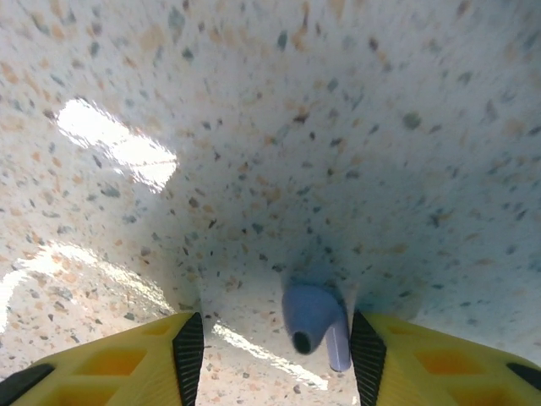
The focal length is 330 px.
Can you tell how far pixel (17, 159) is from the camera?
7.7 cm
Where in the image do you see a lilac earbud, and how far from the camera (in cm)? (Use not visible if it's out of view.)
(314, 324), 8.0 cm
